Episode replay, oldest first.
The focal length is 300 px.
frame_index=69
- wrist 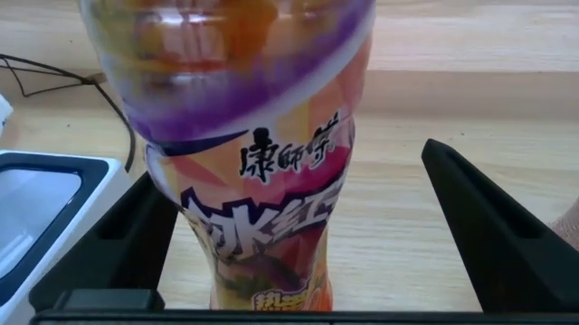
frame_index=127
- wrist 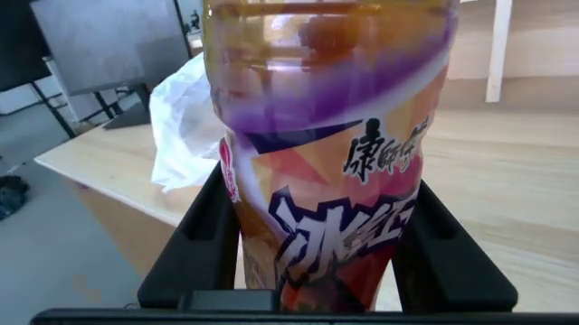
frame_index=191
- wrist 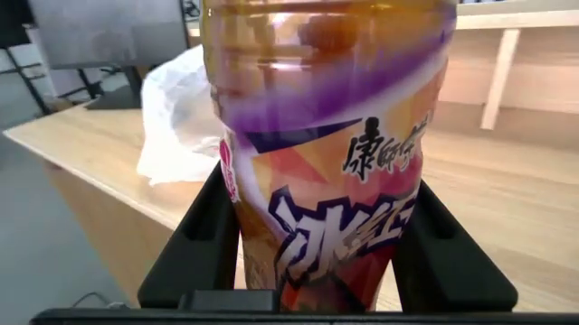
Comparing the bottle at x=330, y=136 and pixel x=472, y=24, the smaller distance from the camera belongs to the bottle at x=330, y=136.
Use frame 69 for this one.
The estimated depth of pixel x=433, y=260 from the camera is 20.6 cm.
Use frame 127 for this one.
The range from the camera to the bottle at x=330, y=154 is 6.6 cm.
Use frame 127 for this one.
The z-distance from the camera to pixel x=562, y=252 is 26.3 cm.
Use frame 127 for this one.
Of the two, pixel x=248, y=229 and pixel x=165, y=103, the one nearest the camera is pixel x=248, y=229.
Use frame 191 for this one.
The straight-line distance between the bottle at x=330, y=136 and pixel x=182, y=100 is 65.7 cm.
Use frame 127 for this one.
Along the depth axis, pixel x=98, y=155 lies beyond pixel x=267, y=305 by 72.9 cm.
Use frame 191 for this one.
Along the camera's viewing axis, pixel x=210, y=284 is 6.8 cm out.
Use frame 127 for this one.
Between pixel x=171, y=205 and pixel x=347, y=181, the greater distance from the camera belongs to pixel x=171, y=205.
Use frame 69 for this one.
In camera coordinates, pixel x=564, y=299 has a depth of 6.1 cm.
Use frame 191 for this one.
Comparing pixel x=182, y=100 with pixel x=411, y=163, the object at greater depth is pixel x=182, y=100.
